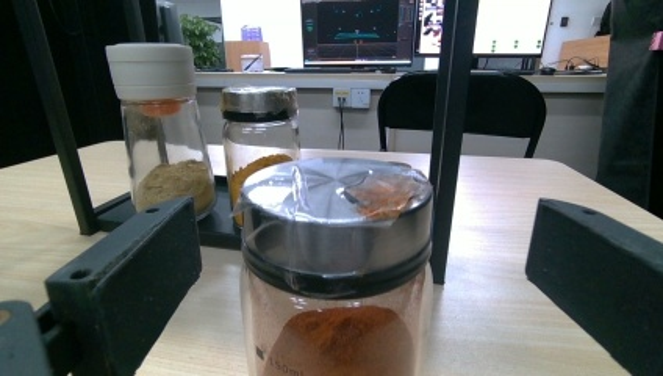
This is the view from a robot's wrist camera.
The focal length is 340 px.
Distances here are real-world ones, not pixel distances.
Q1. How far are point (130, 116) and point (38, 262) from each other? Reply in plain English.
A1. I'd say 148 mm.

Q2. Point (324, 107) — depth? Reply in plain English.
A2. Somewhere near 1691 mm.

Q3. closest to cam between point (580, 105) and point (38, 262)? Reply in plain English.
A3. That would be point (38, 262).

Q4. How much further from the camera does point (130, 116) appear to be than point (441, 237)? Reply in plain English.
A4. 43 mm, approximately.

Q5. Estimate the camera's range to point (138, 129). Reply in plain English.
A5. Close to 293 mm.

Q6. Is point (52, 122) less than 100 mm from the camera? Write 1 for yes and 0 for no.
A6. 0

